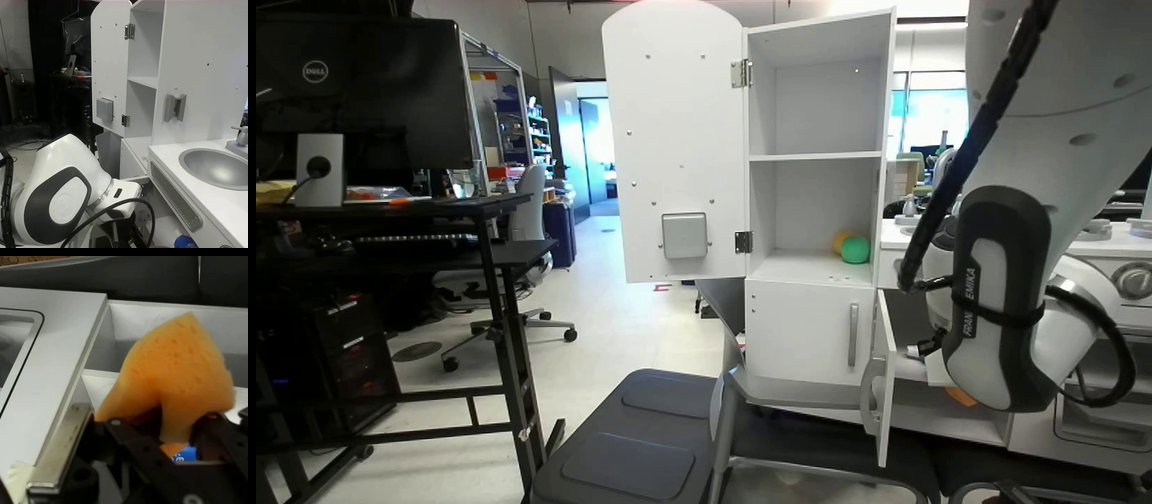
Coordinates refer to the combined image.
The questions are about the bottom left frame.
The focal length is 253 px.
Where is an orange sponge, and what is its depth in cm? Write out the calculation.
Location: (178, 369)
Opposite edges: (129, 350), (193, 425)
Span in pixels = √((193 − 129)² + (425 − 350)²) = 99 px
Physical span ≈ 5.3 cm
Distance from the camera = focal length × physical span / span in pixels = 253 × 5.3 / 99 = 13.5 cm
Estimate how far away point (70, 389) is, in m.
0.249
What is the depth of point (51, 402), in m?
0.232
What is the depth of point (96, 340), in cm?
29.7
